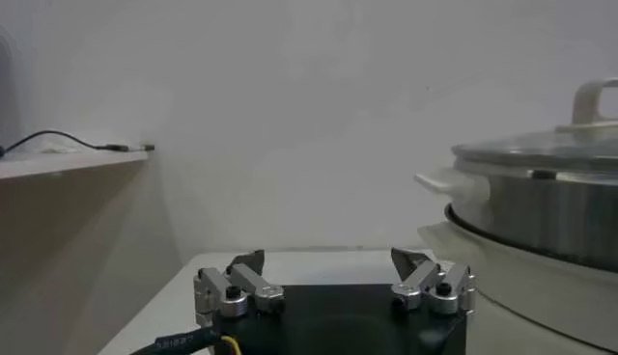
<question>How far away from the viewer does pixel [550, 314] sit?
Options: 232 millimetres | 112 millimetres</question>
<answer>232 millimetres</answer>
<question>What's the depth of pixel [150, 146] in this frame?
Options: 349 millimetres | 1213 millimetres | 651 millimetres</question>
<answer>651 millimetres</answer>
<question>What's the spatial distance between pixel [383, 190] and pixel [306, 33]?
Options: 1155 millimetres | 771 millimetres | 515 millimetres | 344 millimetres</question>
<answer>344 millimetres</answer>
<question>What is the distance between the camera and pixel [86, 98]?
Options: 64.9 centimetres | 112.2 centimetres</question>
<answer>64.9 centimetres</answer>
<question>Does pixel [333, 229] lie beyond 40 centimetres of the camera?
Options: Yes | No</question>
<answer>Yes</answer>
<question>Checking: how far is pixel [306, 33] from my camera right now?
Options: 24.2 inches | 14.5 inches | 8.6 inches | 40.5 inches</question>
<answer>24.2 inches</answer>
